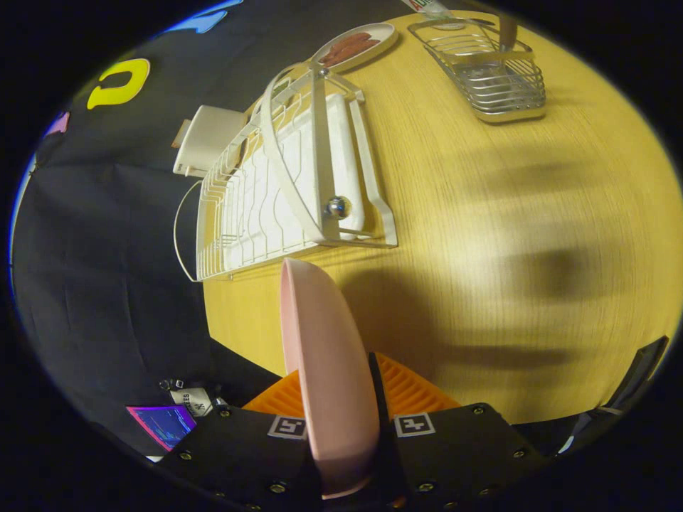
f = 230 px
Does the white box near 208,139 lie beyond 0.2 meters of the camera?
yep
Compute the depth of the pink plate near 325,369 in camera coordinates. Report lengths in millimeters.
around 74 millimeters
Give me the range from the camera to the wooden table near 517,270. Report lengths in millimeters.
around 125 millimeters
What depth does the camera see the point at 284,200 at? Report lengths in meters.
around 0.320 meters
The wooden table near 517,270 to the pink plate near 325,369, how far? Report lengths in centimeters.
around 13.9 centimeters
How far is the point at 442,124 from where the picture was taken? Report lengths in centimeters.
around 16.8 centimeters
